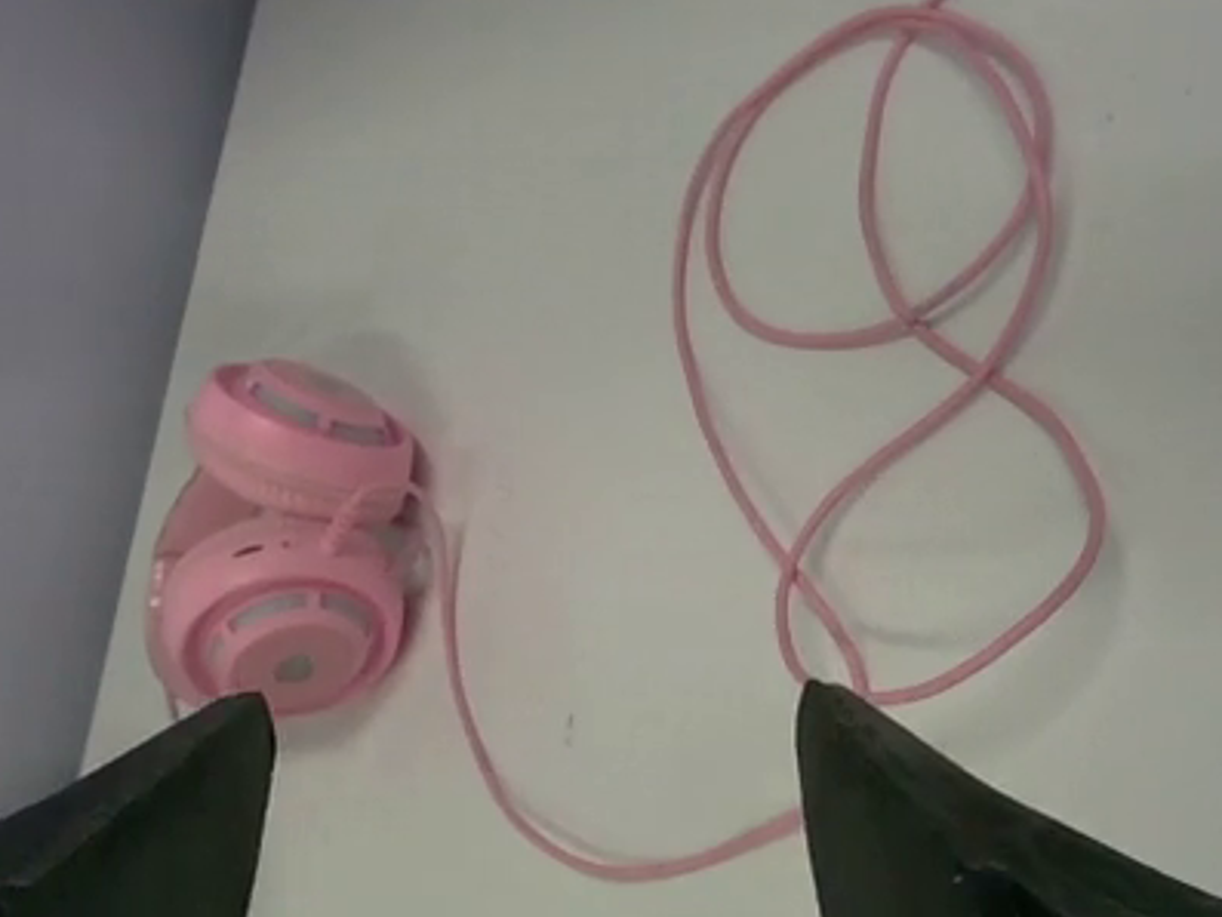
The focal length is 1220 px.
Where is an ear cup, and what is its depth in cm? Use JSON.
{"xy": [278, 429], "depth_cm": 49.8}
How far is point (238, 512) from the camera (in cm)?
57.4
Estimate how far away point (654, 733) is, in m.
0.440
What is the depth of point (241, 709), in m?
0.136
